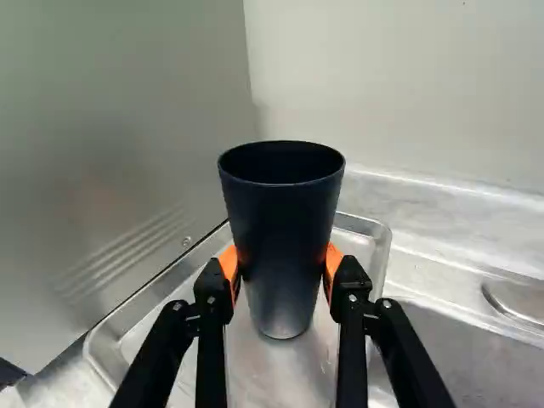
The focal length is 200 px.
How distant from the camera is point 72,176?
15.1 cm

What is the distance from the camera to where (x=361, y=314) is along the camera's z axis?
0.116 meters

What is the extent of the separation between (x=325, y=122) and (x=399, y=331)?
31.5 cm

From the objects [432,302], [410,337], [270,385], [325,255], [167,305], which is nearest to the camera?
[410,337]

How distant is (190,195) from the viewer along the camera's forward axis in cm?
24.5

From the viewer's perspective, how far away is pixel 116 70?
0.156 meters

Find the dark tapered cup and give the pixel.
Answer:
[286,229]

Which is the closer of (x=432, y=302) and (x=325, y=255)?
(x=325, y=255)

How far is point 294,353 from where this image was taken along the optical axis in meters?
0.194

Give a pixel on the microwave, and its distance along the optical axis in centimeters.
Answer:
[110,153], 16.8 centimeters

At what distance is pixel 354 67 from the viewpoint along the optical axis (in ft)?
0.924

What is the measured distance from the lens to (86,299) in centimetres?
18.0

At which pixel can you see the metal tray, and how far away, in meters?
(139, 321), 0.222 meters

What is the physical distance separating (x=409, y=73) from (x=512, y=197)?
20.7 centimetres

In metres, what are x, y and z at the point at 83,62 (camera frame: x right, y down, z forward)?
(-0.139, -0.107, 0.139)

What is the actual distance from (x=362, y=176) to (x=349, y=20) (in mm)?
207

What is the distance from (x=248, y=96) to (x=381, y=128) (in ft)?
0.659

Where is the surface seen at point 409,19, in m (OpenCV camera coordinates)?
(0.153, -0.228, 0.231)

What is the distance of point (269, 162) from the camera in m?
0.158

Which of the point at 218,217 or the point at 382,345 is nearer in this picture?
the point at 382,345
